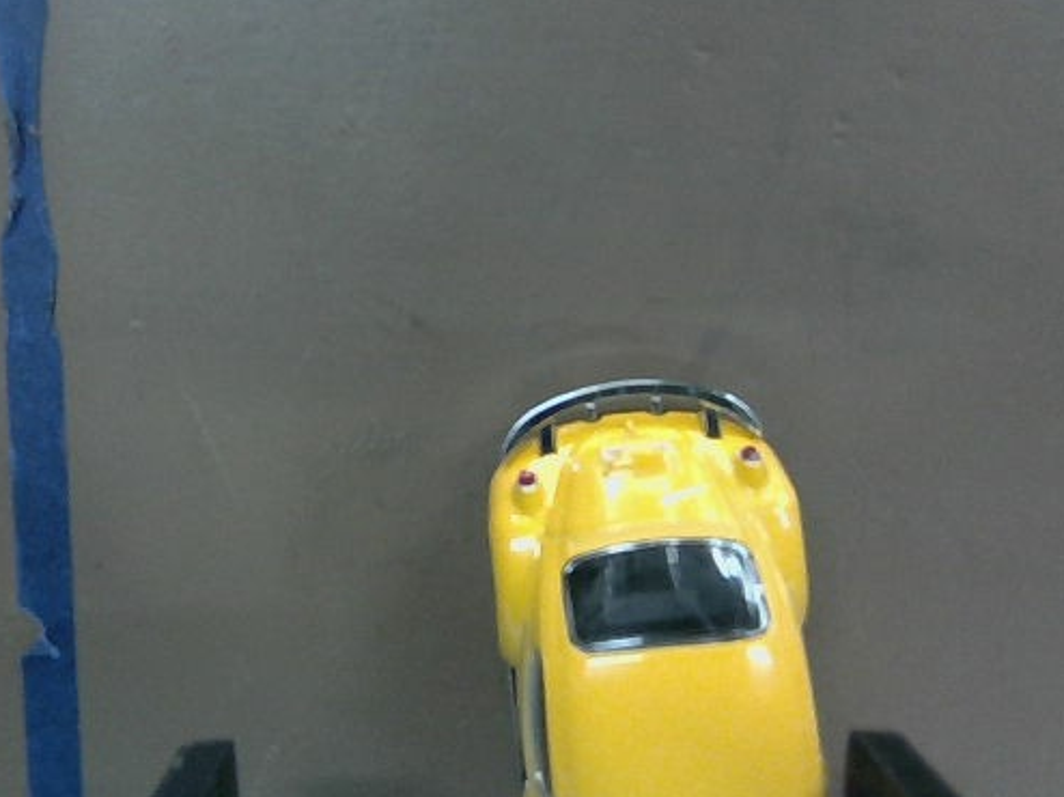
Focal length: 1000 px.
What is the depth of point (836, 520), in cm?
16.9
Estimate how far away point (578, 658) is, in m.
0.136
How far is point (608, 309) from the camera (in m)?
0.167
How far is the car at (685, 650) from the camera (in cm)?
14.6
